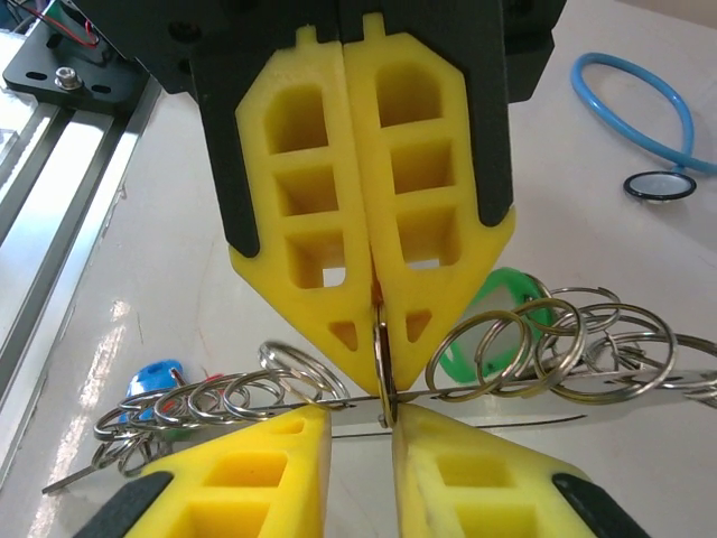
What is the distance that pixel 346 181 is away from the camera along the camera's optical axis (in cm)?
7.5

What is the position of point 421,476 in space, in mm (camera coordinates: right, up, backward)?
(9, -30, -63)

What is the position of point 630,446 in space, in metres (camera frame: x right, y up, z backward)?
(0.142, -0.092, -0.227)

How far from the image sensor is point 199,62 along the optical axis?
0.249ft

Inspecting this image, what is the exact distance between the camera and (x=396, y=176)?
0.081 meters

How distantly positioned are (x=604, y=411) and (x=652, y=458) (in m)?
0.031

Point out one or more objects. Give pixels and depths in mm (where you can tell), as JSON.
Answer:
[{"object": "keyring", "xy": [538, 395]}, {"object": "blue-headed key", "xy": [151, 379], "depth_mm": 186}, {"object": "green-headed key", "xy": [506, 280]}]

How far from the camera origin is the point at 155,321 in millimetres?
204

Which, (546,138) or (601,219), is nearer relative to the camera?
(601,219)

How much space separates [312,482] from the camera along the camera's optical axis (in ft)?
0.212

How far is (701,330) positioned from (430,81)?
30.4 centimetres

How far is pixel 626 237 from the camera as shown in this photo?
31.1cm

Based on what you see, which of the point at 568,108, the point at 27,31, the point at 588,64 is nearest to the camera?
the point at 27,31

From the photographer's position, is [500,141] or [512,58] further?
[512,58]

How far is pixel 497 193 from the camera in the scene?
75 millimetres

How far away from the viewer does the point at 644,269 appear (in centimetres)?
29.8

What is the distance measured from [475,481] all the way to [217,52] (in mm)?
85

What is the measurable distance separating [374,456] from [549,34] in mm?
171
